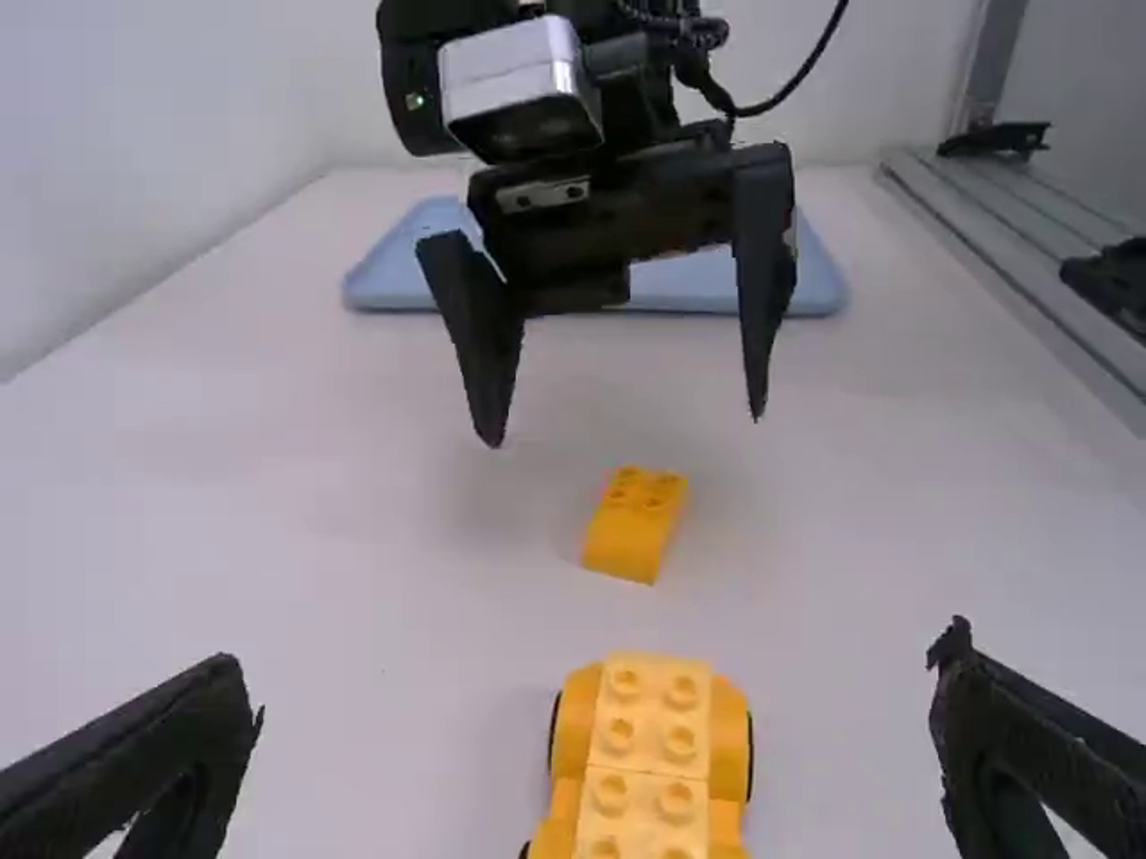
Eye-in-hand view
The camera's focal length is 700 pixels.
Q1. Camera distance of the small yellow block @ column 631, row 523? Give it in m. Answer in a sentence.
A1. Along the camera's viewing axis, the small yellow block @ column 631, row 523 is 0.289 m out.

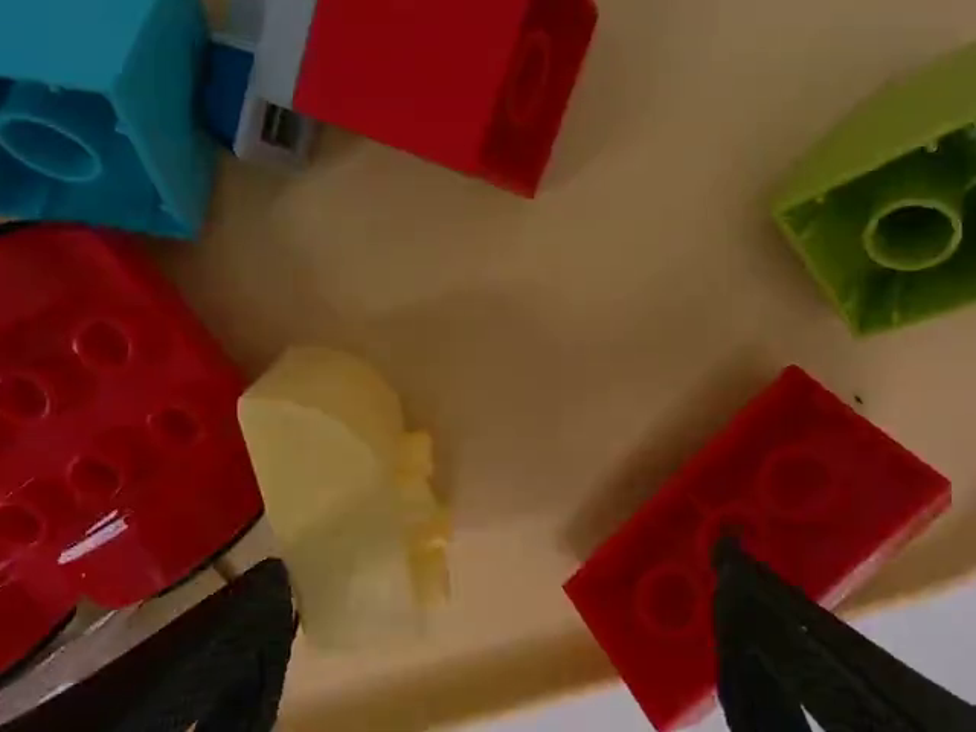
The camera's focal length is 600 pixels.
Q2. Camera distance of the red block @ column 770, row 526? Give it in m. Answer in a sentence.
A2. Along the camera's viewing axis, the red block @ column 770, row 526 is 0.106 m out.

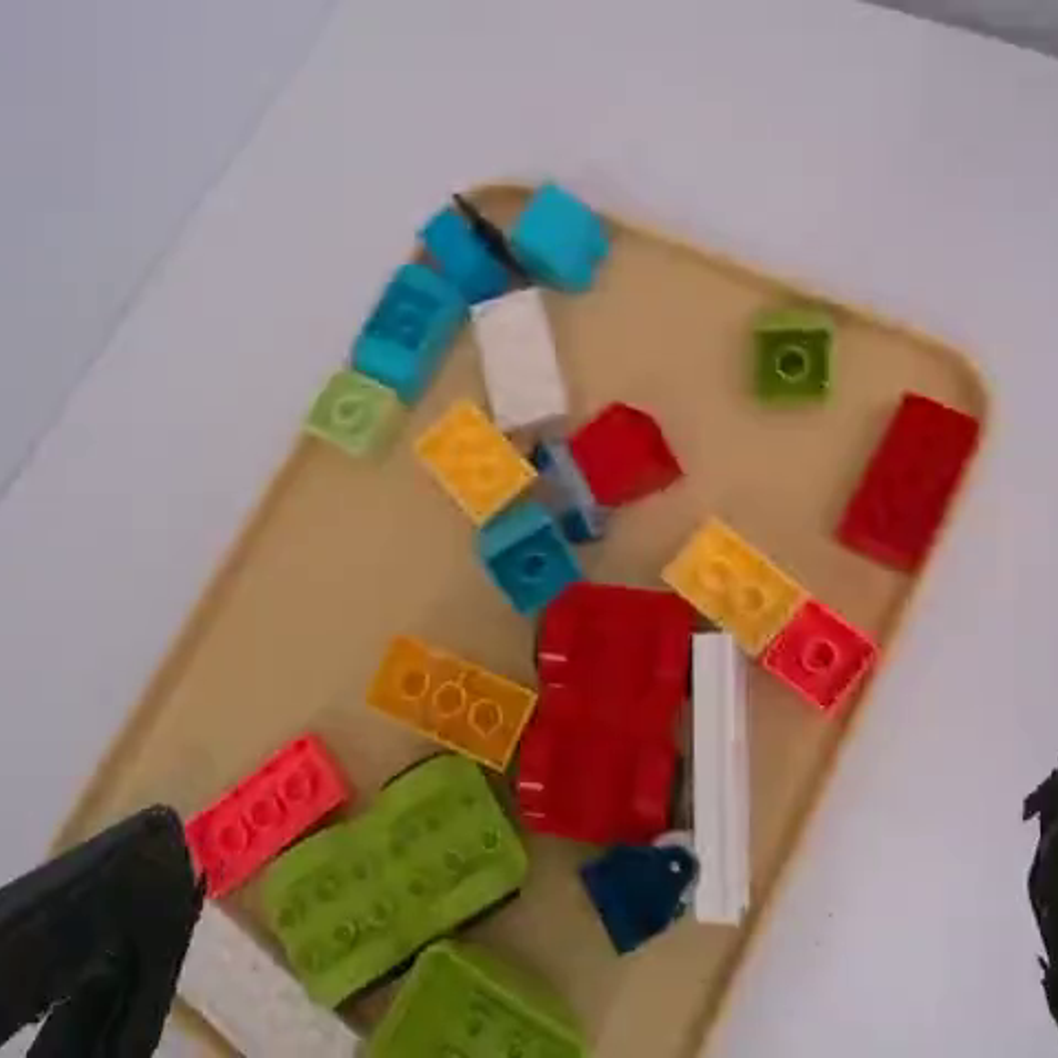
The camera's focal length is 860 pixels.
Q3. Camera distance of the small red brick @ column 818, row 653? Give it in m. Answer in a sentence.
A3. Along the camera's viewing axis, the small red brick @ column 818, row 653 is 0.321 m out.

